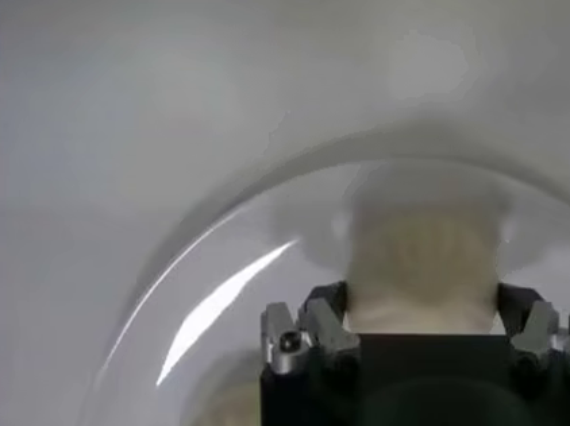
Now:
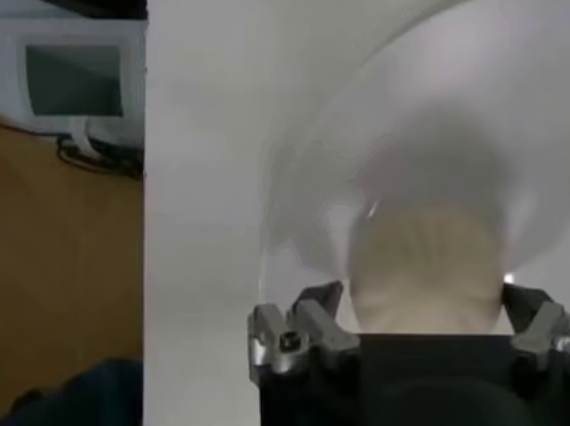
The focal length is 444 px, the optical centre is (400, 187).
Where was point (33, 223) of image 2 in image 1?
out of view
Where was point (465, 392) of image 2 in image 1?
on the gripper
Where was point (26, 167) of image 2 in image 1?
out of view
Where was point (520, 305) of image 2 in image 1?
on the gripper
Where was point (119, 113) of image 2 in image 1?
hidden
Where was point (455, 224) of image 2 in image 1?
hidden
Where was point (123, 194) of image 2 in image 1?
hidden
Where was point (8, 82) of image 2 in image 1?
out of view
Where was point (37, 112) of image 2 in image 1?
out of view
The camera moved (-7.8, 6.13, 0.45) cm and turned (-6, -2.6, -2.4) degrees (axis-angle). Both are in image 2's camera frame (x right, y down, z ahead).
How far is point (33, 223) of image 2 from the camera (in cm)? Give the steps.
Same point in image 1: out of view, so can't triangulate
Depth ≈ 100.6 cm
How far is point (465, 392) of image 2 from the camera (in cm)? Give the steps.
Same point in image 1: it moves with the camera, so can't triangulate
Depth ≈ 13.3 cm
